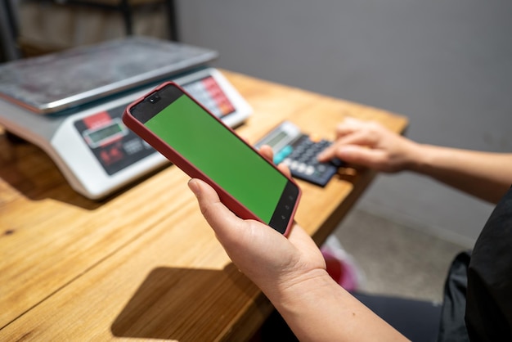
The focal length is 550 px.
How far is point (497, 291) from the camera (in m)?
0.377
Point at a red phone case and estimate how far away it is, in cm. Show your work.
Position in the image: (188, 165)
Endpoints: (128, 106), (289, 227)
Apparent size = sqrt((289 - 128)^2 + (227 - 106)^2) = 201 px
Real size ≈ 15.0 cm
Distance from the camera = focal length * real size / apparent size = 550 * 15.0 / 201 = 41.0 cm
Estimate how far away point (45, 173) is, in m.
0.548
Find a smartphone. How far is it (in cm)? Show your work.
Position in the image: (214, 155)
Endpoints: (141, 98), (293, 216)
Apparent size = sqrt((293 - 141)^2 + (216 - 98)^2) = 192 px
Real size ≈ 15.6 cm
Distance from the camera = focal length * real size / apparent size = 550 * 15.6 / 192 = 44.7 cm
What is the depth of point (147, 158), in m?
0.549
